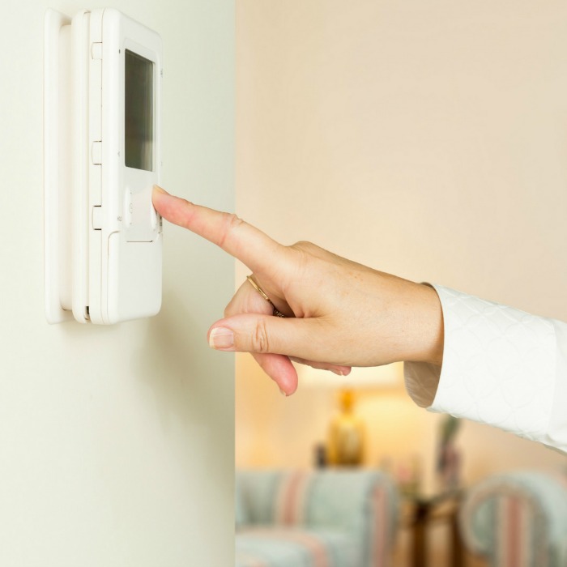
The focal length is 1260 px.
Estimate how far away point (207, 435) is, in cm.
58.2
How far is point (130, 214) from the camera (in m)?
0.471
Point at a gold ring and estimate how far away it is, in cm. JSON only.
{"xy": [264, 296], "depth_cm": 55.7}
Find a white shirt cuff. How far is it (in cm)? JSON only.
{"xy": [490, 366], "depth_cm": 56.2}
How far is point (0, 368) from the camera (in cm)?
43.2
